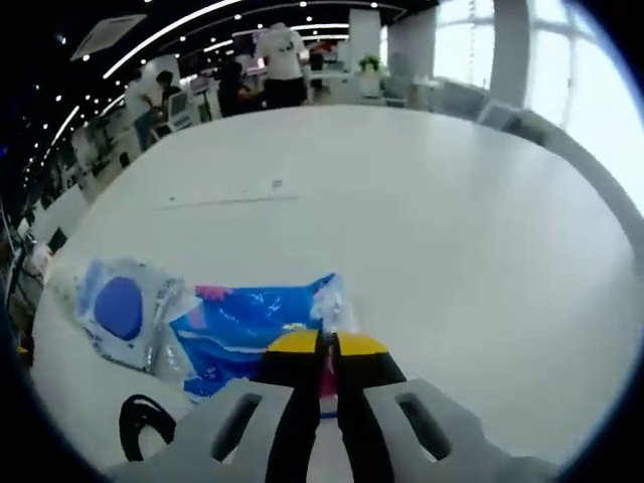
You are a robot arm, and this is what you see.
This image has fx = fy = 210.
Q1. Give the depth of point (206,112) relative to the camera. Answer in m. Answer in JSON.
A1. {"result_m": 2.626}

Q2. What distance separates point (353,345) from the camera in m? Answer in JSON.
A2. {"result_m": 0.088}

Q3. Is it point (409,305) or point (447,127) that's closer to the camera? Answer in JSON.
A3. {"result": "point (409,305)"}

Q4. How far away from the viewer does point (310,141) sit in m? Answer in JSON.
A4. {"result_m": 0.416}

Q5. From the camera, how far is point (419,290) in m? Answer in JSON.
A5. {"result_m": 0.173}

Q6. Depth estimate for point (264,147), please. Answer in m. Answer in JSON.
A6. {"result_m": 0.411}

